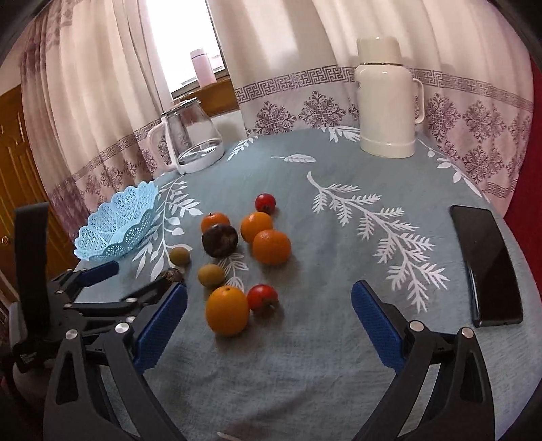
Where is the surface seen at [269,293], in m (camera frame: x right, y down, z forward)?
(0.000, 0.059, 0.169)

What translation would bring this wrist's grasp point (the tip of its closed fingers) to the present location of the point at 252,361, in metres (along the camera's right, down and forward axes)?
(-0.015, 0.072, 0.009)

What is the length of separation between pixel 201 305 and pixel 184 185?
33.9 cm

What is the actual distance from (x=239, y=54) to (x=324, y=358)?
2.262ft

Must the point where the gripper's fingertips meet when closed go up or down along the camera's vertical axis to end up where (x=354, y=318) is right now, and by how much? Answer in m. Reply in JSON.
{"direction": "down", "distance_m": 0.041}

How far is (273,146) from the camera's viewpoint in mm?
499

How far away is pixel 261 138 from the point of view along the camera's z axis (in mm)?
574

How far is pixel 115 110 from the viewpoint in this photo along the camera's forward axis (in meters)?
0.602

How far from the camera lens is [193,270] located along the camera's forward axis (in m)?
0.241

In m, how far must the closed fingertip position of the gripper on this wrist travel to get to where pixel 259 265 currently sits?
0.093

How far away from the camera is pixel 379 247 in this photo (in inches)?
7.71

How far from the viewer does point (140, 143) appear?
27.31 inches

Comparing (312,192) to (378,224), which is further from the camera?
(312,192)

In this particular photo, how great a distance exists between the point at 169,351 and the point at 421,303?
23.3 centimetres

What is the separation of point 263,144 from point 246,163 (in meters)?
0.119

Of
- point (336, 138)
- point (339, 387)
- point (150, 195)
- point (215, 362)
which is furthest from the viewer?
point (336, 138)

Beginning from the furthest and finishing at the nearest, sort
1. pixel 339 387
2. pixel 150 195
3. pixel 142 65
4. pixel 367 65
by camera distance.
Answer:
pixel 142 65 → pixel 150 195 → pixel 367 65 → pixel 339 387

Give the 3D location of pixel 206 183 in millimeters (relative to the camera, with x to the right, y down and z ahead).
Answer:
(-136, -86, 428)

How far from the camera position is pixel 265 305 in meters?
0.164

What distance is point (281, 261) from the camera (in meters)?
0.203

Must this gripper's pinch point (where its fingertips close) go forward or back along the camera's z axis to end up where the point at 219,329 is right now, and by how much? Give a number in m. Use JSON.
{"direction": "forward", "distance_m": 0.020}

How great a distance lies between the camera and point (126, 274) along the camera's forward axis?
0.262 meters

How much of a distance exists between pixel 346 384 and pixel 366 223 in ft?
0.576

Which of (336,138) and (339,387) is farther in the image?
(336,138)

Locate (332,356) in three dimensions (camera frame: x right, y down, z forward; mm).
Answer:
(48, 99, 129)

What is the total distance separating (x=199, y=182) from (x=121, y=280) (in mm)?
269

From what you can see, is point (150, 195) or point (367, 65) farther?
point (150, 195)
